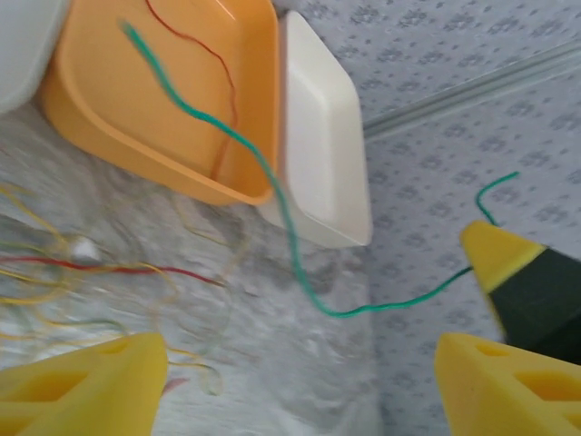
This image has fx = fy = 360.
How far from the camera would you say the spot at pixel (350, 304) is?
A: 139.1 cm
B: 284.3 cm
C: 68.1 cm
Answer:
C
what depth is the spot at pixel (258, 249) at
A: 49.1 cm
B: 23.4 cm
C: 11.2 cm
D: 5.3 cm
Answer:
A
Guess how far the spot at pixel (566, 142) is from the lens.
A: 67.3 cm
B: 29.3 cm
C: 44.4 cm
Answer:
A
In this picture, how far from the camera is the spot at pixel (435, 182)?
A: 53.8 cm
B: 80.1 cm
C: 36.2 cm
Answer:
B
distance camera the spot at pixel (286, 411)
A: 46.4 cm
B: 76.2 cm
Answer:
A
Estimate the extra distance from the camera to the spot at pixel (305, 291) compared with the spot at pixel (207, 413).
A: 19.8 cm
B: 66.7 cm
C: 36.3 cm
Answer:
A
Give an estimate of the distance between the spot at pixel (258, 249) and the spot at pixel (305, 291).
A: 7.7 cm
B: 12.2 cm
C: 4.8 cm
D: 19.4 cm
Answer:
B
